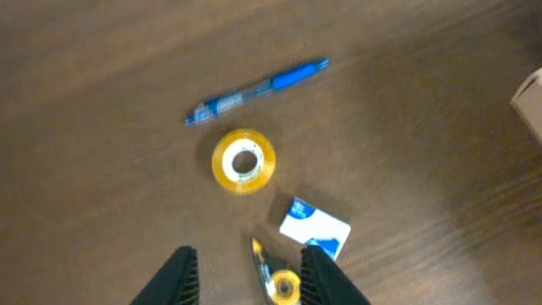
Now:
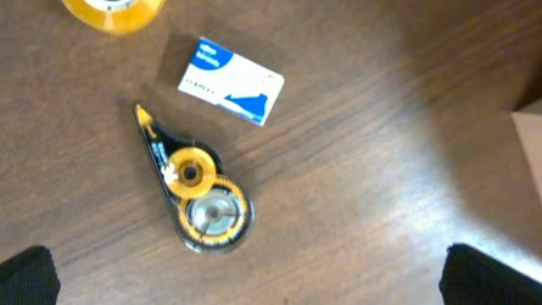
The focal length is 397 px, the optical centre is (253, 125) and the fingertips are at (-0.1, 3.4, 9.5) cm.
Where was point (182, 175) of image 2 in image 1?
[279, 289]
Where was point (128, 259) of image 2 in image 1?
out of view
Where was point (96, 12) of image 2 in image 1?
[232, 181]
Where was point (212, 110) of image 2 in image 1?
[301, 245]
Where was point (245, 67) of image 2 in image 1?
[323, 218]
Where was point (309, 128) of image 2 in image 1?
[372, 263]
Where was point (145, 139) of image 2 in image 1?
[256, 262]
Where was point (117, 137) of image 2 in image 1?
[239, 258]
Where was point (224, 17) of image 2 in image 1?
[312, 182]
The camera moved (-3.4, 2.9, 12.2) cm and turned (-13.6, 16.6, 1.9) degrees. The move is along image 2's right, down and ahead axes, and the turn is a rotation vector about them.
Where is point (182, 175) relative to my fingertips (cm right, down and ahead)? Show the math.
Same point in image 1: (279, 289)
Lens distortion: small, but the point shifts too little to triangulate reliably
Estimated depth: about 22.3 cm
Right of the camera = (x - centre x) * depth / focal length = (182 - 253) * 22.3 / 397 = -4.0 cm
Down from the camera = (y - centre y) * depth / focal length = (175 - 125) * 22.3 / 397 = 2.8 cm
Offset = (right, down, depth) - fingertips = (-4.0, 2.8, 22.3) - (-0.1, 3.4, 9.5) = (-3.9, -0.6, 12.8) cm
If I closed now, would that point be between the fingertips? no
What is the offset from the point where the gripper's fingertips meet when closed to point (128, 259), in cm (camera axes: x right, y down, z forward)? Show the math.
Same point in image 1: out of view, so can't triangulate
Estimated depth: about 23.6 cm
Right of the camera = (x - centre x) * depth / focal length = (128 - 253) * 23.6 / 397 = -7.4 cm
Down from the camera = (y - centre y) * depth / focal length = (259 - 125) * 23.6 / 397 = 8.0 cm
Offset = (right, down, depth) - fingertips = (-7.4, 8.0, 23.6) - (-0.1, 3.4, 9.5) = (-7.3, 4.6, 14.1) cm
If I closed now, would that point be between the fingertips? no
